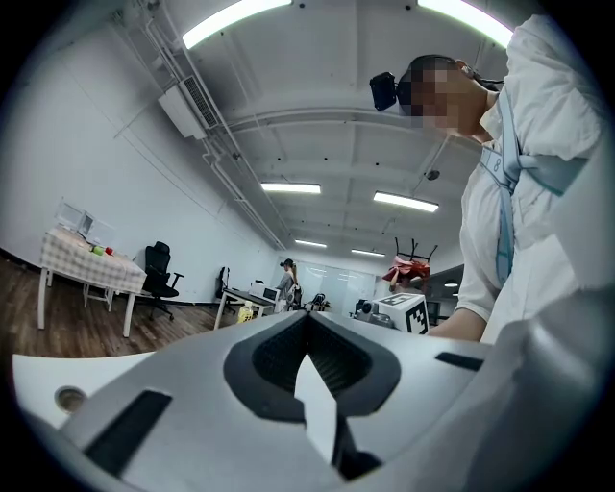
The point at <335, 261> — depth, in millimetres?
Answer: 6168 millimetres.
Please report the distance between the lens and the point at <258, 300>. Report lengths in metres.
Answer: 2.340 metres.
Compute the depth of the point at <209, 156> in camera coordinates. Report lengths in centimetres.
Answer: 222.3 centimetres.
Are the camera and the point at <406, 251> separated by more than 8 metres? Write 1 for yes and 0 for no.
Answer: 0
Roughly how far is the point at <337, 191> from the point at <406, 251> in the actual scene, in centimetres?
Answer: 489.8 centimetres.
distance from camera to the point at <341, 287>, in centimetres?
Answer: 579.6 centimetres.
